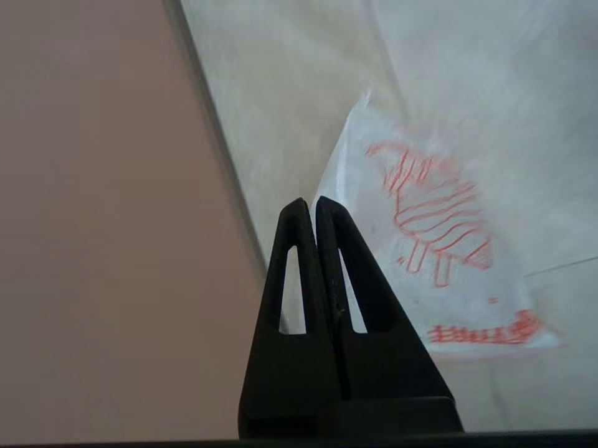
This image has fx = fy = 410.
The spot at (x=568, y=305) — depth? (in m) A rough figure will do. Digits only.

0.58

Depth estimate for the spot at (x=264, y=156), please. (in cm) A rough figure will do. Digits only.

68

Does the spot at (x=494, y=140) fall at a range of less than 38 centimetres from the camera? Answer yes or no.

no

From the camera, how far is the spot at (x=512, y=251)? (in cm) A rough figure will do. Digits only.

59

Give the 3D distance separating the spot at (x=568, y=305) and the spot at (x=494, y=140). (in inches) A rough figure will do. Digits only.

10

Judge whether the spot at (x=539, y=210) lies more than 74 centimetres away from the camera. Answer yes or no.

no

